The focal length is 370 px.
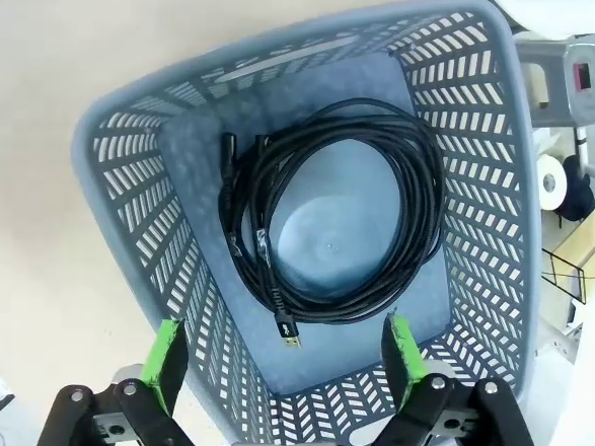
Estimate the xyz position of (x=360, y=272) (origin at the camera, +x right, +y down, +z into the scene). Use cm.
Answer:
(5.5, 4.3, 31.5)

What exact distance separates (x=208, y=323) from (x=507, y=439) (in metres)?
0.203

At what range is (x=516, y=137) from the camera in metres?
0.174

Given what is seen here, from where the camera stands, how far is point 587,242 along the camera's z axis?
125.3 cm

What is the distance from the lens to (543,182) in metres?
1.239

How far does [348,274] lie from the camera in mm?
314

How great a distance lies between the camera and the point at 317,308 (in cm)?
30.8

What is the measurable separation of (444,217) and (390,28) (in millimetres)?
178

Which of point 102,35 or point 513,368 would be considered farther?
point 513,368

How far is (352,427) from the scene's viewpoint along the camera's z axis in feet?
0.927

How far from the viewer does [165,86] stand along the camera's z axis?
0.141 metres

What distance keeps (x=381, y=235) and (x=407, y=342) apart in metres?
0.199

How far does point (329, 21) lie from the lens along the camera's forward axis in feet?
0.460

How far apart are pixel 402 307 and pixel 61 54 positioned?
0.372 metres

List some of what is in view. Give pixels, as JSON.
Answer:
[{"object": "black cable", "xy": [338, 216]}]

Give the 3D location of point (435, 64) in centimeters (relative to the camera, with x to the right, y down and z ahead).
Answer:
(9.5, -10.8, 22.3)

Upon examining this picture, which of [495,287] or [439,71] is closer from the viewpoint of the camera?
[439,71]

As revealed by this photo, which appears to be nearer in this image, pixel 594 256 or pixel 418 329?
pixel 418 329
